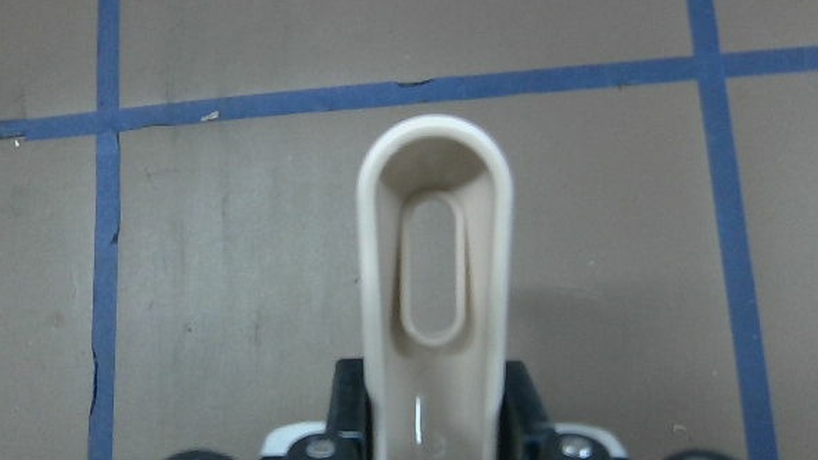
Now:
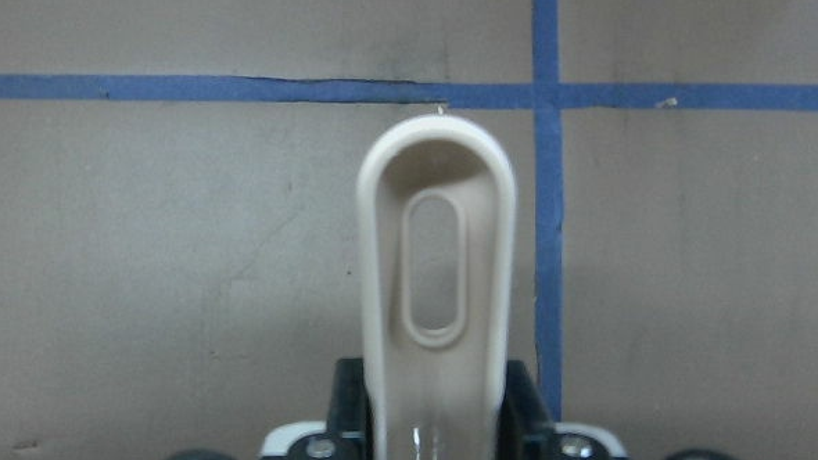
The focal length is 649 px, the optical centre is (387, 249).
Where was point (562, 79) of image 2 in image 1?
[121, 105]
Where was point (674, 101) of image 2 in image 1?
[216, 114]
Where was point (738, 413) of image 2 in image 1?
[275, 403]
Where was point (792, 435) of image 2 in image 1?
hidden
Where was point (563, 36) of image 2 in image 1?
[123, 67]
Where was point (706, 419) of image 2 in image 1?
[245, 410]
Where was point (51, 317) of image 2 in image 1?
out of view
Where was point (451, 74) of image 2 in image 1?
[28, 110]
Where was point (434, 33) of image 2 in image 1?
[16, 77]
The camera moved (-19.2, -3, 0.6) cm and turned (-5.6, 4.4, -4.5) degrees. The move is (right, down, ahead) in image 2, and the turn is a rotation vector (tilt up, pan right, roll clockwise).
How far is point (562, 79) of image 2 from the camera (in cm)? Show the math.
Same point in image 1: (121, 105)
Lens distortion: small
Without the rotation = (121, 105) rotated by (5.6, -4.4, 4.5) degrees = (68, 6)
Parallax in x = 68 − 562 = -494 px
Pixels from centre = 68 − 387 = -319 px
Depth = (focal length × move right − pixels from centre × move ahead) / parallax = (649 × (-19.2) − (-319) × 0.6) / (-494) = (-12460.8 − (-191.4)) / (-494) = -12269.4 / (-494) = 24.8 cm
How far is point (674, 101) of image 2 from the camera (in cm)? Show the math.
Same point in image 1: (216, 114)
Lens distortion: small
Without the rotation = (216, 114) rotated by (5.6, -4.4, 4.5) degrees = (170, 26)
Parallax in x = 170 − 674 = -504 px
Pixels from centre = 170 − 387 = -217 px
Depth = (focal length × move right − pixels from centre × move ahead) / parallax = (649 × (-19.2) − (-217) × 0.6) / (-504) = (-12460.8 − (-130.2)) / (-504) = -12330.6 / (-504) = 24.5 cm
